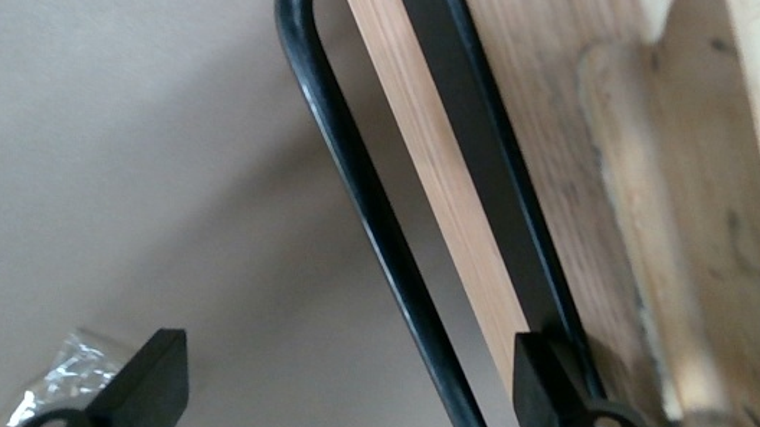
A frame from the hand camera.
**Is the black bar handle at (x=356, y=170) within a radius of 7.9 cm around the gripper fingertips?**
yes

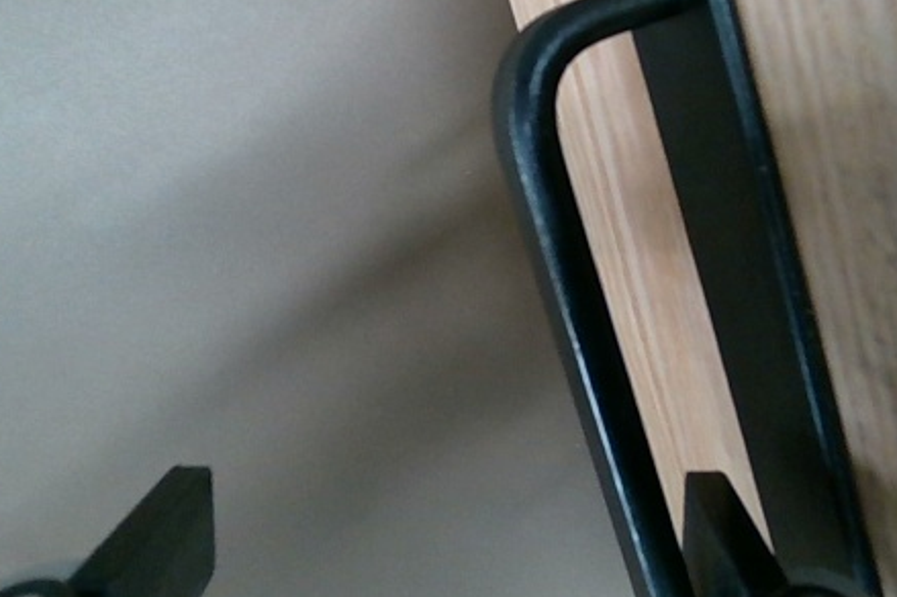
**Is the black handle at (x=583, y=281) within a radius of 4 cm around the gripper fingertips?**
no

